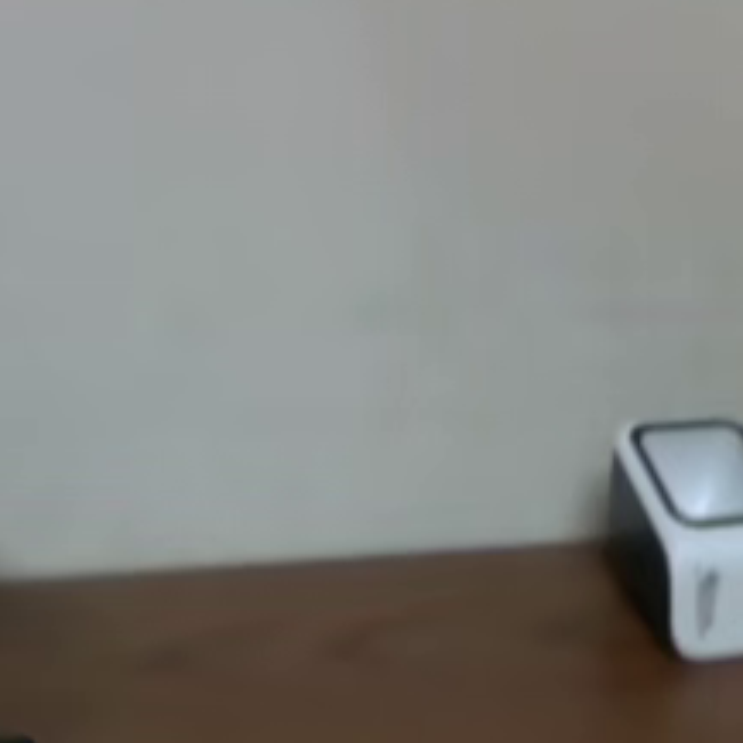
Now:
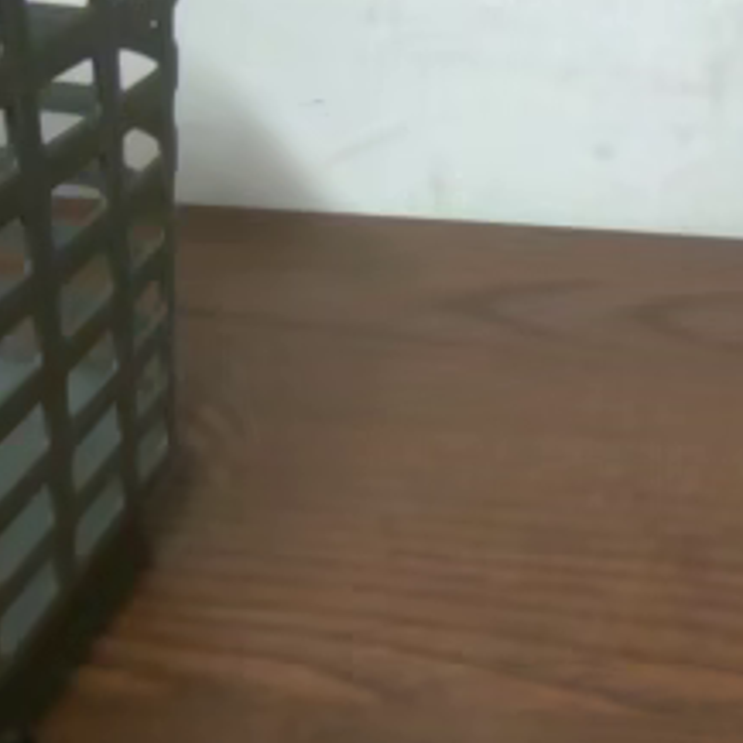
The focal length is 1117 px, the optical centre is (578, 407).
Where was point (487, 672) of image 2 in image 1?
out of view
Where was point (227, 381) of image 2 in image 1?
out of view
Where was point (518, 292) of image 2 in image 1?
[214, 641]
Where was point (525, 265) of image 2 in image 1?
[220, 610]
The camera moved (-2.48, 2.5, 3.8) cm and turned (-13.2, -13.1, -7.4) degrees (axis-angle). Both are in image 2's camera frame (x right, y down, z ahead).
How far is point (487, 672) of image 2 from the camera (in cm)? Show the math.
Same point in image 1: out of view, so can't triangulate
Depth by eye ≈ 33.4 cm
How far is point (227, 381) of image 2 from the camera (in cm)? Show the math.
Same point in image 1: out of view, so can't triangulate
Depth by eye ≈ 45.7 cm
